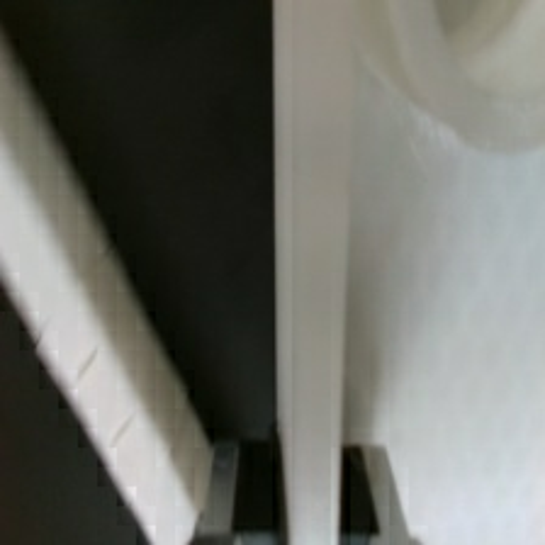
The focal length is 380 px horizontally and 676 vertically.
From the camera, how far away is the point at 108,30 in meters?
0.148

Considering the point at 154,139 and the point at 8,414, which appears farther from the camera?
the point at 8,414

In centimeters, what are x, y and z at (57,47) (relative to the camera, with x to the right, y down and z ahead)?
(-8.4, -4.8, 14.8)

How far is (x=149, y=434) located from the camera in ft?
0.450

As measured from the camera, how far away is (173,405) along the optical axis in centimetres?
13.5

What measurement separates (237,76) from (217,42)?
0.033ft

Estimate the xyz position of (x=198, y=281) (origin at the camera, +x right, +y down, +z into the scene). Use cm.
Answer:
(-3.3, 0.3, 16.3)

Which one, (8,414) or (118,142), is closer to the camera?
(118,142)

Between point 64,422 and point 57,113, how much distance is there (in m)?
0.079

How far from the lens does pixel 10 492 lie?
0.184m

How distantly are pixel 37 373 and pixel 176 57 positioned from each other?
102mm

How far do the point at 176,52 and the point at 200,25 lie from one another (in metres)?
0.011

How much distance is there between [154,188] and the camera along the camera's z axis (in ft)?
0.515

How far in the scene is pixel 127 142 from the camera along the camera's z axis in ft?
0.506

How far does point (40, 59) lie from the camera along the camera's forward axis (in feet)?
0.486

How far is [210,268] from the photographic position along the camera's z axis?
16.2 cm
